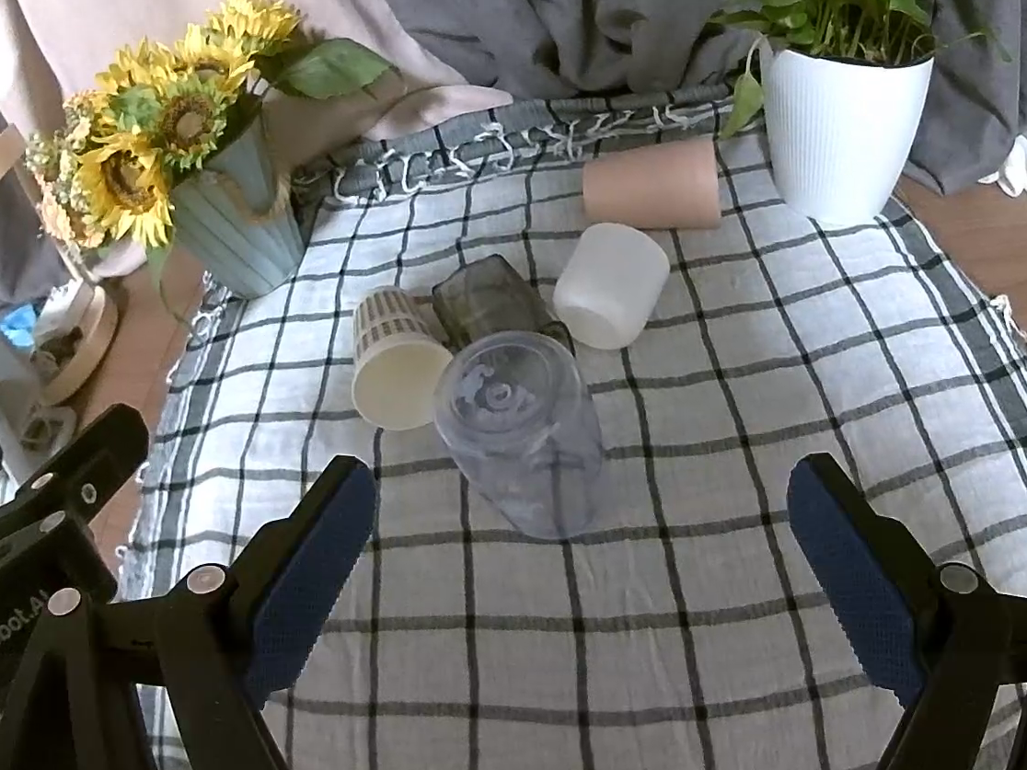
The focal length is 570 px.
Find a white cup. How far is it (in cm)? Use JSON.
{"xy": [605, 294], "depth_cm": 35.4}
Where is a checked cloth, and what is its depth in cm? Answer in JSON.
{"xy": [651, 689], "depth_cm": 23.5}
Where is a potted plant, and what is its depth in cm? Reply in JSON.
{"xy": [846, 83], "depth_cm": 33.0}
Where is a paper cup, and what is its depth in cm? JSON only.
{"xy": [400, 362], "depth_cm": 34.0}
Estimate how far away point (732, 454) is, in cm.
32.0
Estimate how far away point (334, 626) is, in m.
0.278
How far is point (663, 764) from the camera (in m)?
0.206
